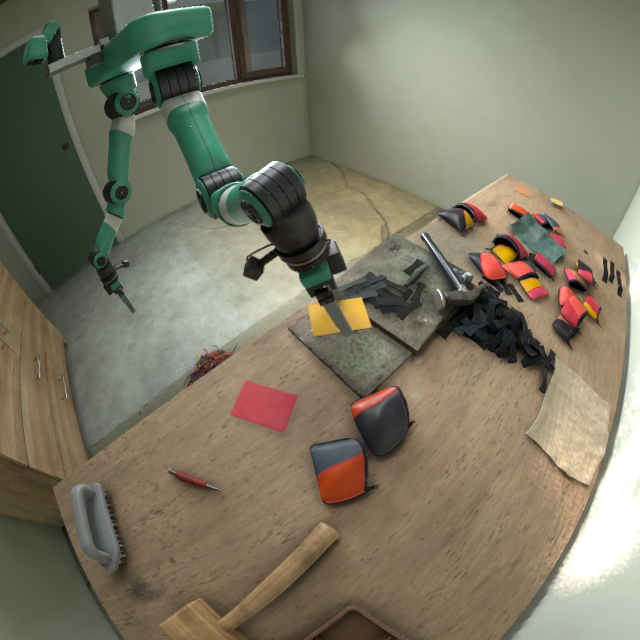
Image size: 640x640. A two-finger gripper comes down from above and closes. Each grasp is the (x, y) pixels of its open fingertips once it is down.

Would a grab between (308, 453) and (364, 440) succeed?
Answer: No

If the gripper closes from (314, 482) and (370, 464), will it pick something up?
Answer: Yes

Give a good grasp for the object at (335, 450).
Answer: [[313, 478], [370, 461]]

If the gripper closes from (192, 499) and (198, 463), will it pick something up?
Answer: Yes

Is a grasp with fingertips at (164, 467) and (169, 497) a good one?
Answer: No

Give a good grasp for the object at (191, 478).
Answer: [[192, 492], [198, 470]]

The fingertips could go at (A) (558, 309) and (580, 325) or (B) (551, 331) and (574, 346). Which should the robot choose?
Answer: A

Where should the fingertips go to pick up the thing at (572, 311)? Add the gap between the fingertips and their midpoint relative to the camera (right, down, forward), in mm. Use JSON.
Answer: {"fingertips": [[557, 307], [581, 325]], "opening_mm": 85, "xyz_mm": [634, -8, 537]}

